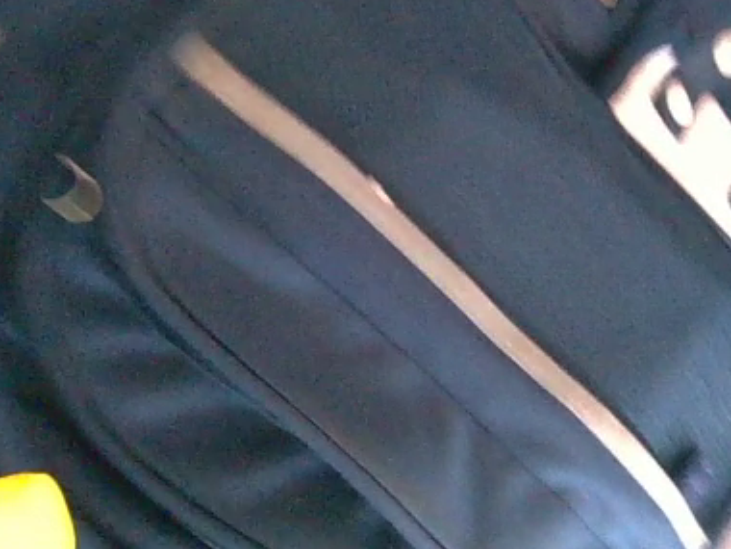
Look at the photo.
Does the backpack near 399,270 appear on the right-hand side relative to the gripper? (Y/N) N
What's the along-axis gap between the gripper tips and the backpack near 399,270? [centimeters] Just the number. 11.2
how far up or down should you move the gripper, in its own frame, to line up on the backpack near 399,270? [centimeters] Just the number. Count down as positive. 3.0
